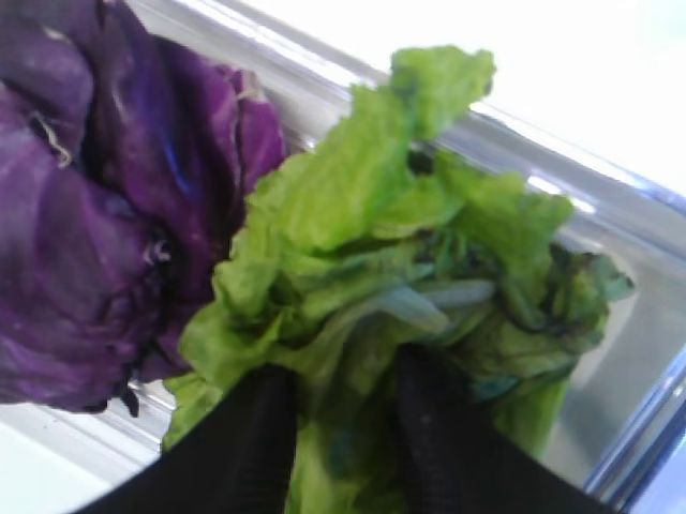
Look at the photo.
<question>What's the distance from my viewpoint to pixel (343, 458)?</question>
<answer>100 millimetres</answer>
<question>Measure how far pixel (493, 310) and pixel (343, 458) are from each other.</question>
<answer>41 millimetres</answer>
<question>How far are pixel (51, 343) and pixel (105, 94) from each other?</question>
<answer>55 millimetres</answer>
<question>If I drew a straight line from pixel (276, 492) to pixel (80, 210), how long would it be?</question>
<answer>68 millimetres</answer>
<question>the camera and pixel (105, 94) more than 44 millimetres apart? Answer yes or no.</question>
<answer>yes</answer>
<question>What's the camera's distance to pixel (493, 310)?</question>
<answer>103 millimetres</answer>
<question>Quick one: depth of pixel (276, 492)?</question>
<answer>95 millimetres</answer>
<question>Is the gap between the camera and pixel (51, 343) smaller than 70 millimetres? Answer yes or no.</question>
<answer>no</answer>
